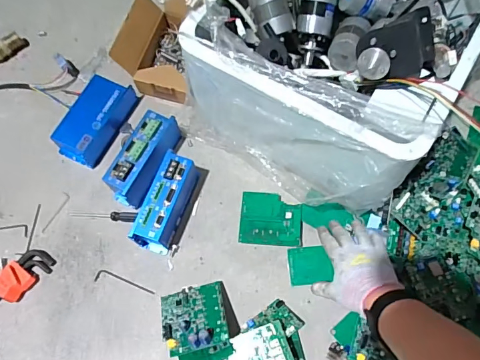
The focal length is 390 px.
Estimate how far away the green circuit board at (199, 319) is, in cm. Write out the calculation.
Endpoints: (161, 328), (226, 315)
Physical span ≈ 10.4 cm
Span in the image = √((226 − 161)² + (328 − 315)²) = 66 px
Depth = focal length × physical span / span in the image = 390 × 10.4 / 66 = 61.5 cm
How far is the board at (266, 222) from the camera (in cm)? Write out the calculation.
Endpoints: (239, 220), (301, 220)
Physical span ≈ 10.9 cm
Span in the image = 301 − 239 = 62 px
Depth = focal length × physical span / span in the image = 390 × 10.9 / 62 = 68.6 cm
